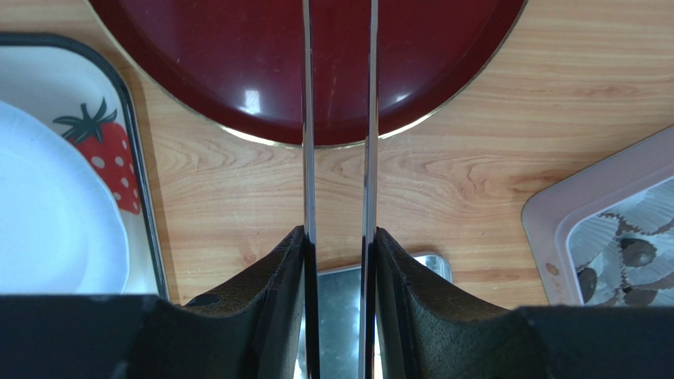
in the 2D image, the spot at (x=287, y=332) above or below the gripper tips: Below.
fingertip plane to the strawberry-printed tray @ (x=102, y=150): 10 cm.
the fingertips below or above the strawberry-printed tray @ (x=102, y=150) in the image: Below.
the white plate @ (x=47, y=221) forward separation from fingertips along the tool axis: 6 cm.
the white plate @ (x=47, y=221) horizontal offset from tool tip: Left by 22 cm.
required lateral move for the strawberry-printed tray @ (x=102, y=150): Left.
